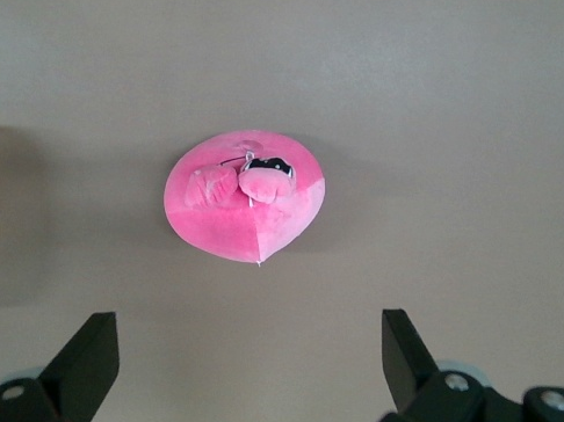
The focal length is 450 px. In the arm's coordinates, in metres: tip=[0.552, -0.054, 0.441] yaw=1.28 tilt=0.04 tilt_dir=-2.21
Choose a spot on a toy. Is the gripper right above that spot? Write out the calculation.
Toy: pixel (245, 191)
Where the gripper would land: (276, 188)
Error right in the image ≈ -0.030 m
Error up in the image ≈ -0.004 m
Image right, in the arm's axes = (cos(yaw), sin(yaw)) = (cos(1.28), sin(1.28)) = (0.287, 0.958)
Image up, in the arm's axes = (-sin(yaw), cos(yaw)) = (-0.958, 0.287)
Move = error right × image right + error up × image up = -0.030 × (0.287, 0.958) + (-0.004) × (-0.958, 0.287) = (-0.005, -0.030) m
Target = tip + move = (0.552, -0.054) + (-0.005, -0.030) = (0.547, -0.084) m
Length of the move = √((-0.005)² + (-0.030)²) = 0.030 m
Lined up (within 0.02 m)? 0.030 ≥ 0.02, so no
